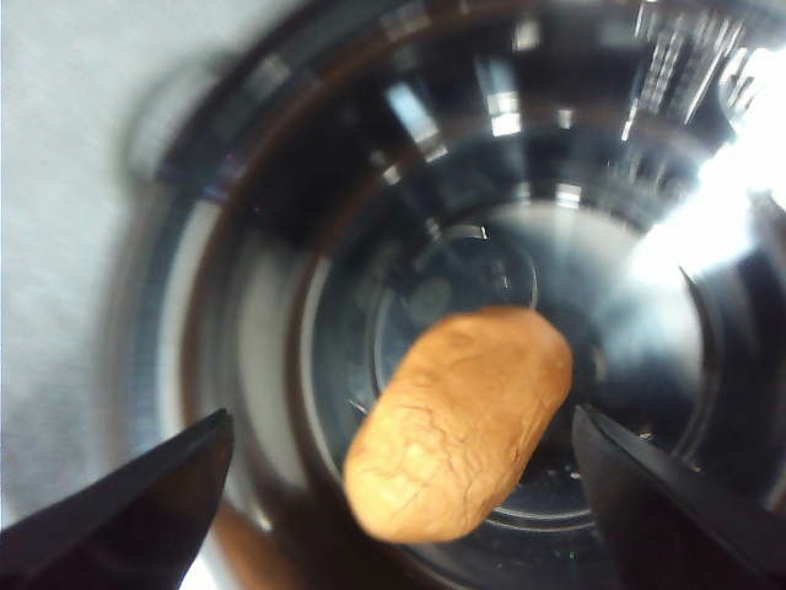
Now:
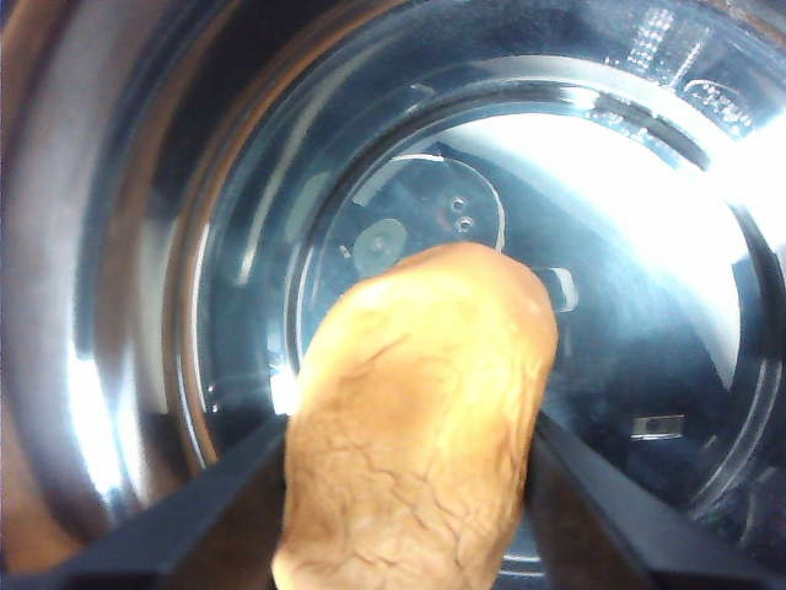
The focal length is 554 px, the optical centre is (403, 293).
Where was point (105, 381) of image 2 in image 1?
[257, 367]
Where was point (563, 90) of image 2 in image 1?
[568, 185]
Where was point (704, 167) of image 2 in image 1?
[665, 240]
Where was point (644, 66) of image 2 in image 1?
[619, 173]
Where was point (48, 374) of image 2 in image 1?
[230, 356]
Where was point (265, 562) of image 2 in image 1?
on the gripper
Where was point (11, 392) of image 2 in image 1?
[213, 364]
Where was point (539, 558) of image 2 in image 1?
on the gripper
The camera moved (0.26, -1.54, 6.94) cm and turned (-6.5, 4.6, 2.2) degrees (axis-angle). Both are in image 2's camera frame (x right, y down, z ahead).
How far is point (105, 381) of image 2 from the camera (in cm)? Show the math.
Match in image 1: (257, 367)
Lens distortion: small
Without the rotation = (257, 367) rotated by (6.5, -4.6, -2.2) degrees = (212, 311)
Parallax in x = 212 - 105 = 107 px
Pixels from centre = 212 - 403 = -191 px
Depth = (focal length × move right - pixels from centre × move ahead) / parallax = (554 × 0.26 - (-191) × 6.94) / 107 = (144.04 - (-1325.54)) / 107 = 1469.58 / 107 = 13.7 cm
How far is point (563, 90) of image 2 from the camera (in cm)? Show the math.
Match in image 1: (568, 185)
Lens distortion: small
Without the rotation = (568, 185) rotated by (6.5, -4.6, -2.2) degrees = (519, 115)
Parallax in x = 519 - 563 = -44 px
Pixels from centre = 519 - 403 = 116 px
Depth = (focal length × move right - pixels from centre × move ahead) / parallax = (554 × 0.26 - 116 × 6.94) / (-44) = (144.04 - 805.04) / (-44) = -661 / (-44) = 15.0 cm
